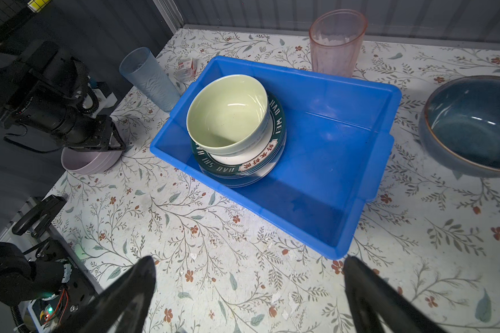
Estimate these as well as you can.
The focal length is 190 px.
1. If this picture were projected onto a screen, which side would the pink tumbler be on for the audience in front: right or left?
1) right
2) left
1
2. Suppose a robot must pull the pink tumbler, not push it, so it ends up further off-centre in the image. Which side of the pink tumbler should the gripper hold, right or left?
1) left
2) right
2
